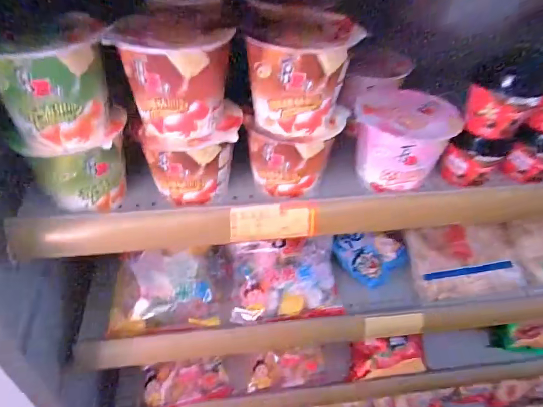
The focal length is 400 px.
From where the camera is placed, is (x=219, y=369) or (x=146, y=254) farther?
(x=219, y=369)

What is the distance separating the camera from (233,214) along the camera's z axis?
40.1 cm

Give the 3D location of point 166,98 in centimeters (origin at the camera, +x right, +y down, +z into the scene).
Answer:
(-8.7, -8.7, 32.3)

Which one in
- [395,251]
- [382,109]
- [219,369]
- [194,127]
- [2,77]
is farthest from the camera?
[219,369]

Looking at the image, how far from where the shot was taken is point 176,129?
34.5 centimetres

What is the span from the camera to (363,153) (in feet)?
1.388

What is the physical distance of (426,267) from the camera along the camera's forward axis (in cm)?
66.1

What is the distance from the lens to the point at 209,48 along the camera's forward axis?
313mm

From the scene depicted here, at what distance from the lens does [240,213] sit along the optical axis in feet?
1.313

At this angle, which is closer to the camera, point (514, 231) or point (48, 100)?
point (48, 100)

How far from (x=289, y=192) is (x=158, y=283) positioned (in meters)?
0.253

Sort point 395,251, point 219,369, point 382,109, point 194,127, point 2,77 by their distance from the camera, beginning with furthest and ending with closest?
1. point 219,369
2. point 395,251
3. point 382,109
4. point 194,127
5. point 2,77

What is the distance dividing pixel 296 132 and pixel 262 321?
1.049ft

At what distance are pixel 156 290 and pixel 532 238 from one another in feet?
2.128

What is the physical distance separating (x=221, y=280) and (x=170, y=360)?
8.79 inches

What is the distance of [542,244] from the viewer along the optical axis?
2.327ft

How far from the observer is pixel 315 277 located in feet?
1.939

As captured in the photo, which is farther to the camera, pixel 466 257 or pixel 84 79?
pixel 466 257

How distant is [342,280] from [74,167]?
17.43 inches

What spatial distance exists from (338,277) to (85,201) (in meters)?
0.410

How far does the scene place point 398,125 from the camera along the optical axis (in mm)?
401

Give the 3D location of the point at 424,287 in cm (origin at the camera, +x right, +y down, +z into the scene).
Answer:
(24.4, 13.4, 64.1)

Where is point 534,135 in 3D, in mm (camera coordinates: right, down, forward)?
(285, -74, 437)
